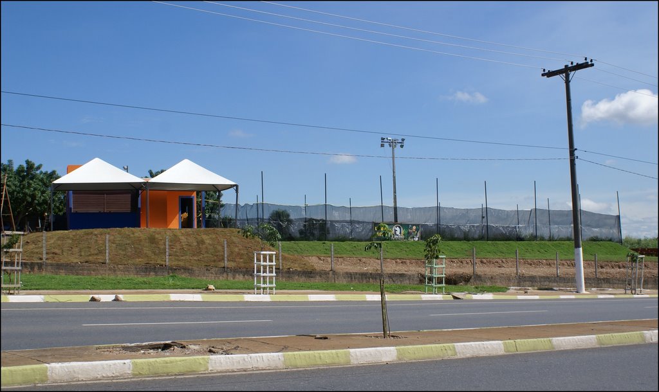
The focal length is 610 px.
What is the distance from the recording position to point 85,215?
35.6 meters

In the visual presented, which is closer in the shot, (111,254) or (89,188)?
(111,254)

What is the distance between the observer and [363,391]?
21.4ft

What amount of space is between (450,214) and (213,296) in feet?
100

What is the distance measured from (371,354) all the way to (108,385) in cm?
343

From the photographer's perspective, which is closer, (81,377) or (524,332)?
(81,377)

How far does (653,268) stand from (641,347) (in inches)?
1737

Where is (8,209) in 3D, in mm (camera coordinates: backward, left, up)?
(-47062, 24623, -1011)

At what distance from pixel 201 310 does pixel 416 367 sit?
327 inches

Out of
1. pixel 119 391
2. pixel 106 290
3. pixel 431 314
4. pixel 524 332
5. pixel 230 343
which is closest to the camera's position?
pixel 119 391

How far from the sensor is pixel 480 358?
29.2ft

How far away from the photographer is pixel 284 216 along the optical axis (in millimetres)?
41594

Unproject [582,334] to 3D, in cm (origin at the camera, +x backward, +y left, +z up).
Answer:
(-1091, -450, -246)

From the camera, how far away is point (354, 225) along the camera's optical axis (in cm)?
4303

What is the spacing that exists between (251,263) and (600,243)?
35.0 m

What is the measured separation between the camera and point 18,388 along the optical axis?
20.4ft

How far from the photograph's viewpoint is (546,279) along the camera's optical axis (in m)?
34.3

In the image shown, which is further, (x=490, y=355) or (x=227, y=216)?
(x=227, y=216)

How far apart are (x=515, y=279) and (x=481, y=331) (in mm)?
23201

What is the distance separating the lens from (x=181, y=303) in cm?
1709

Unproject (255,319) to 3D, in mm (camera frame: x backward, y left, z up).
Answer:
(-13484, 1631, -2719)

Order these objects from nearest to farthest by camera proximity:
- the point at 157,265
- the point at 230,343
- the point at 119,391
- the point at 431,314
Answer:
the point at 119,391 → the point at 230,343 → the point at 431,314 → the point at 157,265

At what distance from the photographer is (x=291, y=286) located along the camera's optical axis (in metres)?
25.1
